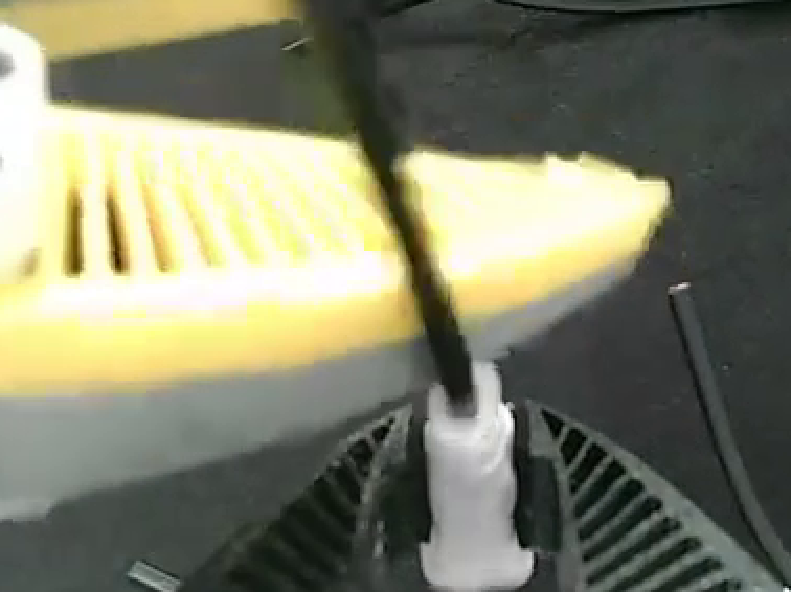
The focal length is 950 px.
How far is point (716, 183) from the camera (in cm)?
27.7
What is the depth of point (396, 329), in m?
0.081
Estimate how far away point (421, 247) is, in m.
0.079
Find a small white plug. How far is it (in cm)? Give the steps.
Position in the image: (471, 557)
Edges: (427, 490), (514, 477)
Size in pixels = sqrt((514 - 427)**2 + (490 - 477)**2) = 88 px
Real size ~ 1.1 cm
Depth = focal length * real size / size in pixels = 950 * 1.1 / 88 = 11.9 cm
